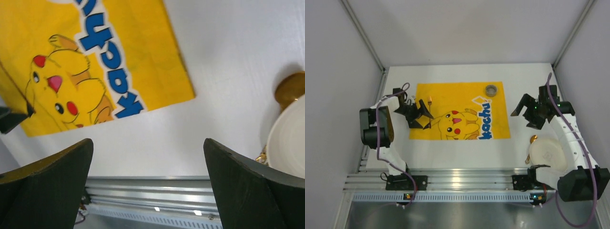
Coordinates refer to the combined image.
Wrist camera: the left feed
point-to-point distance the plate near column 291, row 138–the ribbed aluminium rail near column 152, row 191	12 in.
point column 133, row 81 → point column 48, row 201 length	10 in.
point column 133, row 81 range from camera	13 in.
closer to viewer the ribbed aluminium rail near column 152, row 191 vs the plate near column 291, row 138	The plate.
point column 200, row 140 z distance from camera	13 in.
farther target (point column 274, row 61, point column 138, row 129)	Point column 138, row 129.
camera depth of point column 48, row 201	3 in.
